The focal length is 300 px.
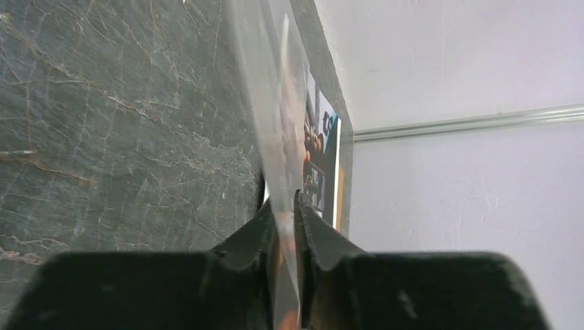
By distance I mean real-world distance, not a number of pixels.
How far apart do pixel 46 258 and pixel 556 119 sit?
3.172 feet

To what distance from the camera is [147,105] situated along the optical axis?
18.6 centimetres

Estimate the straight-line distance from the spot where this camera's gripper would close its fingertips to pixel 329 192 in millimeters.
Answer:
402

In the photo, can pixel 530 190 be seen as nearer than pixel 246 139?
No

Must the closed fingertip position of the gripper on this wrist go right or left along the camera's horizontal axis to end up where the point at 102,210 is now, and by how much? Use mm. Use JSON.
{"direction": "left", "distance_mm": 97}

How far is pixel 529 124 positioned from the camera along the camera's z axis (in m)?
0.733

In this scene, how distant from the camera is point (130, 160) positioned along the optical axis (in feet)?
0.565

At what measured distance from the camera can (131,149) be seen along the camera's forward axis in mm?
173

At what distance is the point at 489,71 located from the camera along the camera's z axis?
0.668m

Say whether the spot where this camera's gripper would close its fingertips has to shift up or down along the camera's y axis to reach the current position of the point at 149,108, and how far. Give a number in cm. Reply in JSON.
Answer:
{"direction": "up", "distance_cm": 5.3}

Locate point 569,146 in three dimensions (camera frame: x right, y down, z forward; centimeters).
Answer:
(63.4, -4.6, 67.2)

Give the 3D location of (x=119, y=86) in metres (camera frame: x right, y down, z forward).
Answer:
(-0.098, -0.045, 0.169)

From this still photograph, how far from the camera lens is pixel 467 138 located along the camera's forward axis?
0.771 meters

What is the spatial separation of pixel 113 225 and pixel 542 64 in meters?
0.843

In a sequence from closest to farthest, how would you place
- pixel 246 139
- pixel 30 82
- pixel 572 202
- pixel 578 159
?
pixel 30 82
pixel 246 139
pixel 572 202
pixel 578 159

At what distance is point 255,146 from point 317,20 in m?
0.397

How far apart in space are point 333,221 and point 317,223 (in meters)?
0.467

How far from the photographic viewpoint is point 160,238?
18.8 centimetres

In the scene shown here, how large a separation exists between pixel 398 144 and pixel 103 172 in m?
0.793

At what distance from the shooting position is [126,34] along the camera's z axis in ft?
0.576

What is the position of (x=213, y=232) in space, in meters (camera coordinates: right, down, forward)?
(-0.061, 0.053, 0.238)

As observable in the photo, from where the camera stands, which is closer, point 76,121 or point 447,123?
point 76,121

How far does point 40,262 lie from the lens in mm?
127

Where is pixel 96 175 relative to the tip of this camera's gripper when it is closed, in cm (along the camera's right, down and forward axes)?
(-9.9, -1.2, 0.3)

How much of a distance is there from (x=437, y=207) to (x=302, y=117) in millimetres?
446

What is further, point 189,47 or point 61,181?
point 189,47

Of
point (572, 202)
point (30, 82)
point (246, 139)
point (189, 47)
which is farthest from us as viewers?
point (572, 202)
